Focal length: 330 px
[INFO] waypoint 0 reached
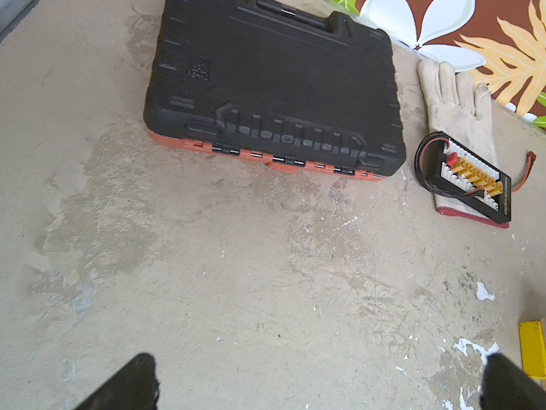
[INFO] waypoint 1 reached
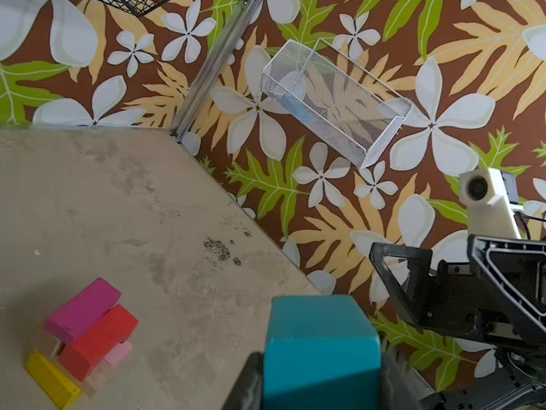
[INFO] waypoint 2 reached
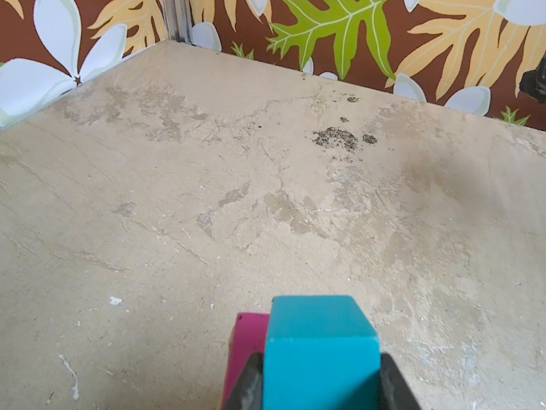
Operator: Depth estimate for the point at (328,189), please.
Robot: Approximately 33.7 cm.
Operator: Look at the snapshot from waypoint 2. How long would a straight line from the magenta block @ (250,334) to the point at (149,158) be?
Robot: Approximately 26.8 cm.
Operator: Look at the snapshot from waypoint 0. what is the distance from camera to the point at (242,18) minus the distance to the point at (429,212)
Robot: Approximately -6.8 cm.
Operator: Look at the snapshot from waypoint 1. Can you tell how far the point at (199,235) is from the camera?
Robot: Approximately 66.4 cm.
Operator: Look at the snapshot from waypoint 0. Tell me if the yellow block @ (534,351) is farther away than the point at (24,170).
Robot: Yep.
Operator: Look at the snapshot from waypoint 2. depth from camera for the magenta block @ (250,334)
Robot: Approximately 14.1 cm.
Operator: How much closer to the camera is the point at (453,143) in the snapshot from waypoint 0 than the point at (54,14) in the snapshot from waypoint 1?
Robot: 14.1 cm.
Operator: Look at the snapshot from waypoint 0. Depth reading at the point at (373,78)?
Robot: Approximately 36.7 cm.
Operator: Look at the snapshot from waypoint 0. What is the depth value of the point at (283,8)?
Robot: Approximately 36.7 cm.
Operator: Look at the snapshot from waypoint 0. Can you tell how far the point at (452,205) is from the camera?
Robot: Approximately 40.6 cm.
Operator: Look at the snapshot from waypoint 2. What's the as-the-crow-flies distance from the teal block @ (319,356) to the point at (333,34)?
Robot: Approximately 56.5 cm.
